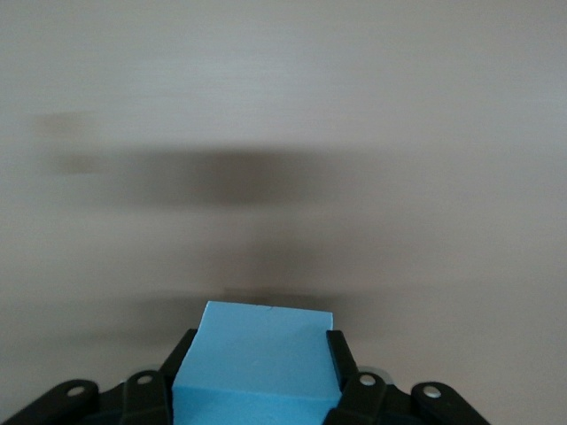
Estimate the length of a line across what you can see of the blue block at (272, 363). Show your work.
Actual size ≈ 5.7 cm
Edge pixels: (182, 363), (331, 363)
Size in the image = 331 − 182 = 149 px
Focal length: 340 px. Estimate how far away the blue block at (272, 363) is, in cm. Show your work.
Depth = focal length × actual size ÷ size in the image = 340 × 5.7 ÷ 149 = 13.0 cm
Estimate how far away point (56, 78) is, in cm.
14.8
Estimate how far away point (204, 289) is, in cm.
18.2
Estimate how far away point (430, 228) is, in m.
0.185
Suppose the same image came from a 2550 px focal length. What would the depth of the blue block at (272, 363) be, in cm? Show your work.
Depth = focal length × actual size ÷ size in the image = 2550 × 5.7 ÷ 149 = 97.6 cm
